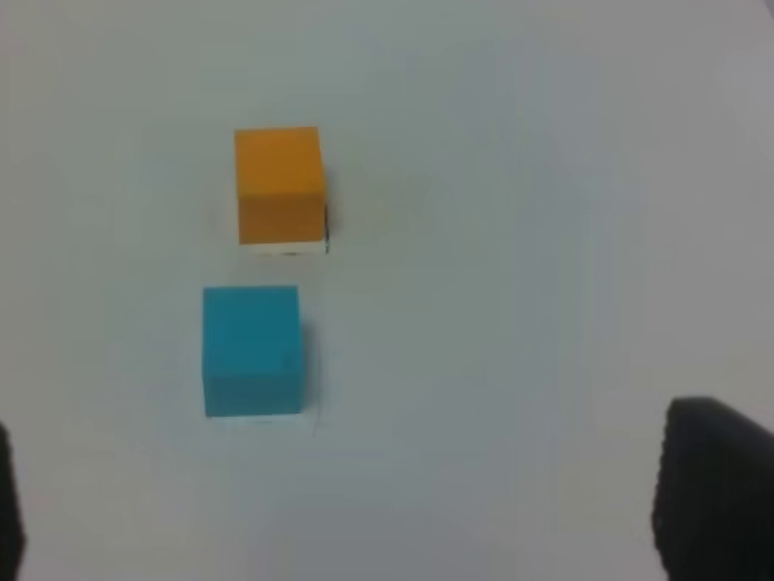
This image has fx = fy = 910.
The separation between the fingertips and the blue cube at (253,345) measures 24.6cm.
